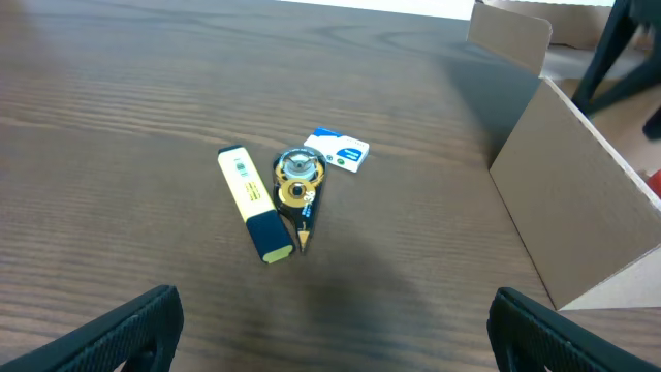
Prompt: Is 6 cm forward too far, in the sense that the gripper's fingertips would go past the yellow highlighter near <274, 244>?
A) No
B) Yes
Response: A)

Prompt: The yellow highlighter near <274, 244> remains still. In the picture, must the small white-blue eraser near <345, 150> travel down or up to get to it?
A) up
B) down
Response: B)

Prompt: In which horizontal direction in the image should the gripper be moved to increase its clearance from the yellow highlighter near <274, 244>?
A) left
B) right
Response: B)

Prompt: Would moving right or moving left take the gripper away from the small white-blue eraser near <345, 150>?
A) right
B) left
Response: B)

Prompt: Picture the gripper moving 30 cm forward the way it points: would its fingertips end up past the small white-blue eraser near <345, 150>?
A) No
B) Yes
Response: B)

